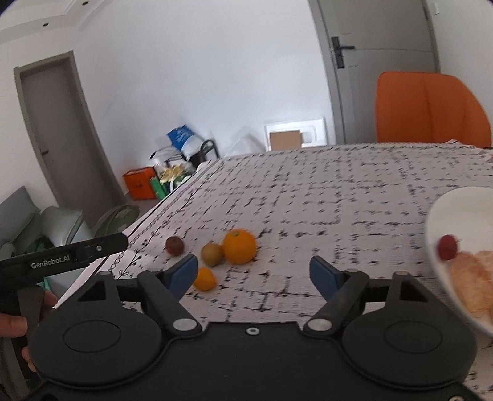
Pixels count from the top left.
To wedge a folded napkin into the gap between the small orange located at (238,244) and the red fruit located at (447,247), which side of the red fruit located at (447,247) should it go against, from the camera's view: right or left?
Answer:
Left.
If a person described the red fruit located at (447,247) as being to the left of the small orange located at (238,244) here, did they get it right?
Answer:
No.
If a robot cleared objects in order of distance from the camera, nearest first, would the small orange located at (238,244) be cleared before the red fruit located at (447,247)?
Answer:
No.
